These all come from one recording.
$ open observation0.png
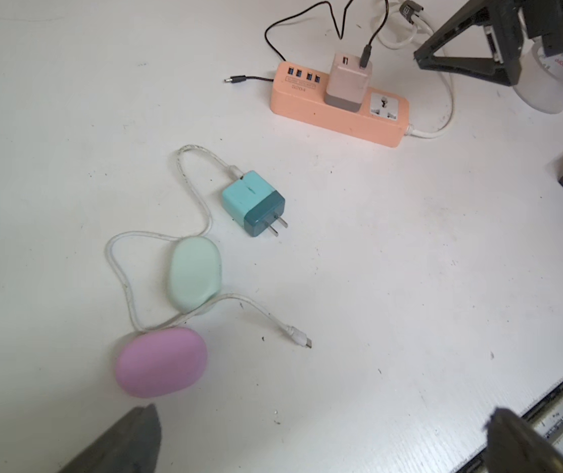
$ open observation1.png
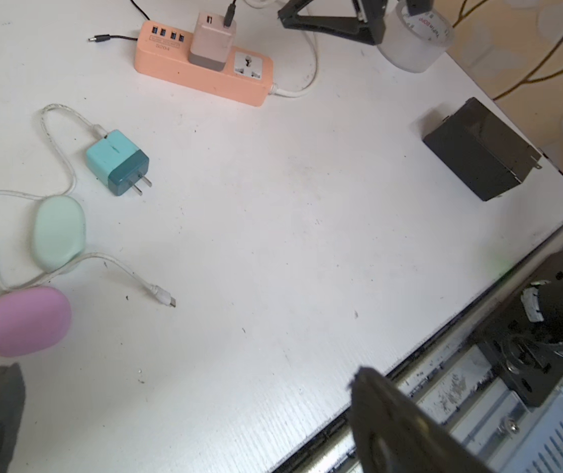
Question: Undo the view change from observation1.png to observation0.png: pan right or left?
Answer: right

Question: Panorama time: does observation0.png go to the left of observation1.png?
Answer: yes

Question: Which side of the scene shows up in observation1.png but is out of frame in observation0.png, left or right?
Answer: right

